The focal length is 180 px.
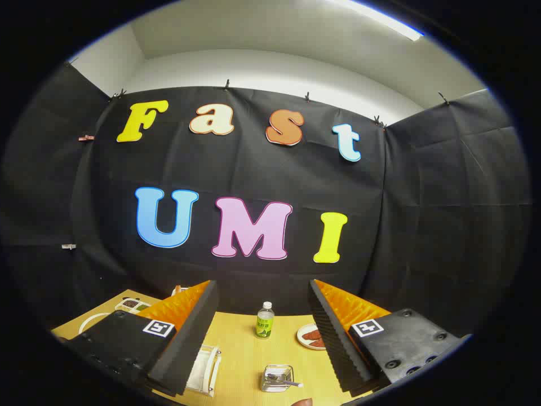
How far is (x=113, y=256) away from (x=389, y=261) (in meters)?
1.528

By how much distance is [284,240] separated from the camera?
33.14 inches

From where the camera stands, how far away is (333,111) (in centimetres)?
98.5

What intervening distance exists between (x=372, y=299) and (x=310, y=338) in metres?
0.569

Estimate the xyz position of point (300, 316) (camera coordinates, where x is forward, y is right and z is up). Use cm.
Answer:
(71.3, 14.7, -61.2)

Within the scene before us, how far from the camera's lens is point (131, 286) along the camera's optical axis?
680 millimetres

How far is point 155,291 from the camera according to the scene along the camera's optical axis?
0.704 meters

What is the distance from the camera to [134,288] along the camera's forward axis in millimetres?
683

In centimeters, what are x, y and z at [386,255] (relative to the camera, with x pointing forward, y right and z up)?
(87.1, 67.4, -33.9)

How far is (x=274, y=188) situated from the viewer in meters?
0.856

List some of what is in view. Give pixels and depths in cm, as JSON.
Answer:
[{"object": "wooden table", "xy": [239, 344], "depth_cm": 46.5}]

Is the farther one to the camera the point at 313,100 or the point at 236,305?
the point at 313,100

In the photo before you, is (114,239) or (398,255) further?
(398,255)

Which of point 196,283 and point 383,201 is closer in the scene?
point 196,283

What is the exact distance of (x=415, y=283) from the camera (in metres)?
0.652

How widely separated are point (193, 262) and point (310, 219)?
1.974 feet

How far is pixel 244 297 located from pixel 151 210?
0.652 metres

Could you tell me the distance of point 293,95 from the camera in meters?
0.987
